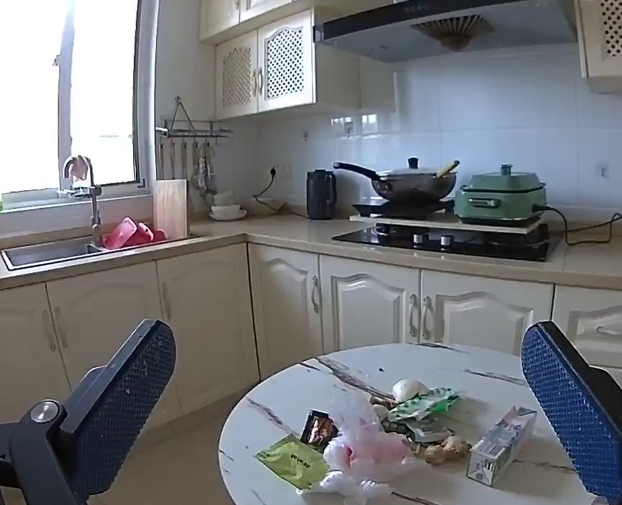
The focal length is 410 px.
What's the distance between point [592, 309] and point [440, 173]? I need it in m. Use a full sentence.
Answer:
Point [440, 173] lies at a distance from point [592, 309] of about 0.678 m.
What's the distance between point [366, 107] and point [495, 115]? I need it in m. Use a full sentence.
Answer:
Point [495, 115] lies at a distance from point [366, 107] of about 0.663 m.
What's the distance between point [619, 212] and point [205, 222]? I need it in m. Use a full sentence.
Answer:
Point [205, 222] lies at a distance from point [619, 212] of about 1.896 m.
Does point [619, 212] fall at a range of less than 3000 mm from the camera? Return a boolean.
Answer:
true
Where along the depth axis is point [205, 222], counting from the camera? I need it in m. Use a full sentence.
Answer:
Along the camera's viewing axis, point [205, 222] is 2.091 m out.
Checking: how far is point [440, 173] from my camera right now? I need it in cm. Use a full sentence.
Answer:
From the viewpoint of this photo, point [440, 173] is 133.1 cm away.
